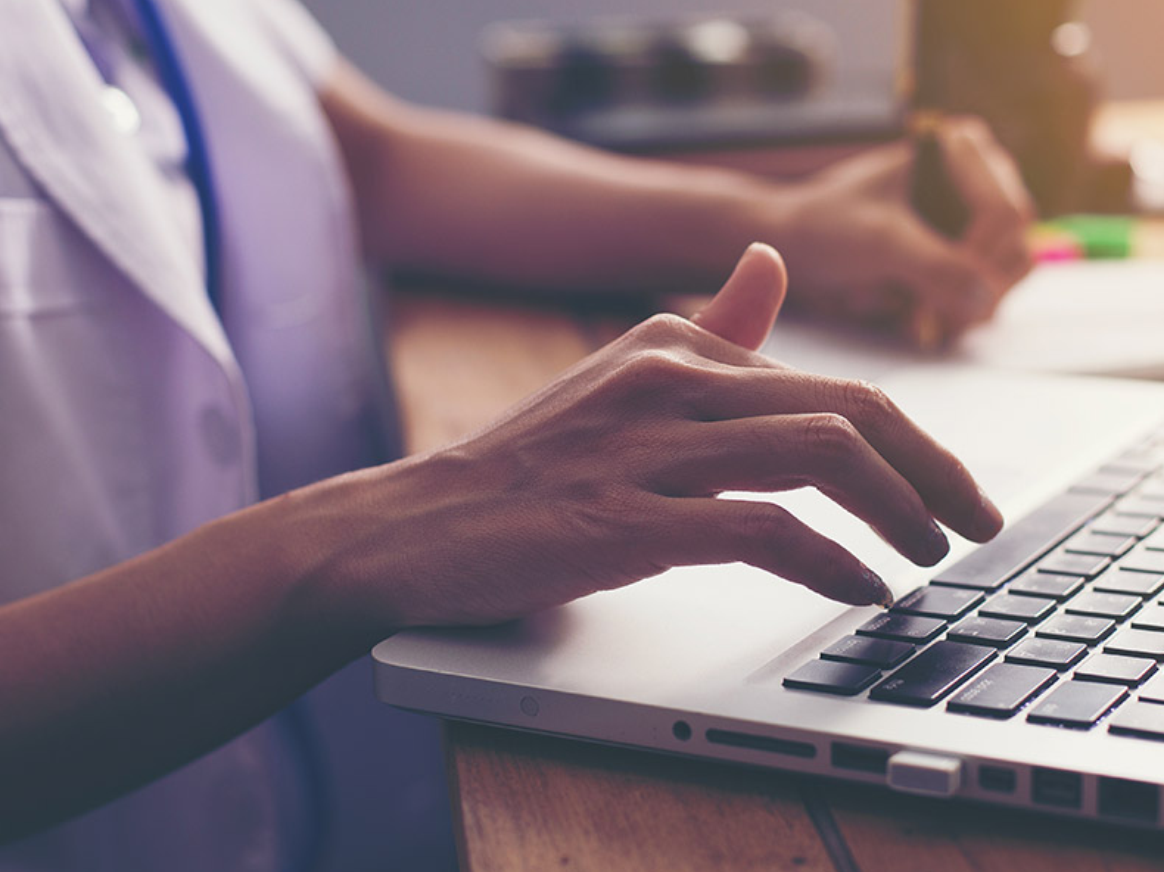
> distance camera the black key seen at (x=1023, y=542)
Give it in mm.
I'd say 501 millimetres.
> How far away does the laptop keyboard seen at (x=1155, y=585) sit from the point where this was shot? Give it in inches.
Roughly 18.5 inches from the viewpoint.
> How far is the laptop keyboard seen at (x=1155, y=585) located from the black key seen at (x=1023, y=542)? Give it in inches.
They're about 1.7 inches apart.
